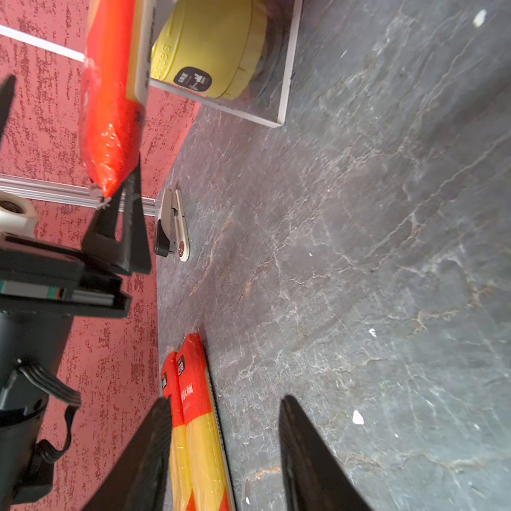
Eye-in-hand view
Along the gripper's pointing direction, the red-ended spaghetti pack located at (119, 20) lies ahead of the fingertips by eleven centimetres.
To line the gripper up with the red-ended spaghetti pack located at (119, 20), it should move five centimetres to the left and twelve centimetres up.
